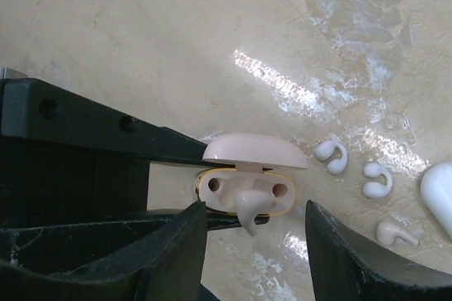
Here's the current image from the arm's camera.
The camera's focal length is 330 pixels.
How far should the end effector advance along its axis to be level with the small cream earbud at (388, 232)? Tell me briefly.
About 3.8 cm.

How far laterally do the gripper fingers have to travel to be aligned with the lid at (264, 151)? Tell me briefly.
0.5 cm right to line up with the lid at (264, 151).

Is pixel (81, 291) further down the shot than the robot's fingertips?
Yes.

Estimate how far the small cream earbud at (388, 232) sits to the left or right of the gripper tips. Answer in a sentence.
My estimate is 10.0 cm right.

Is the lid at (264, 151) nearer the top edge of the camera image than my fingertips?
Yes.

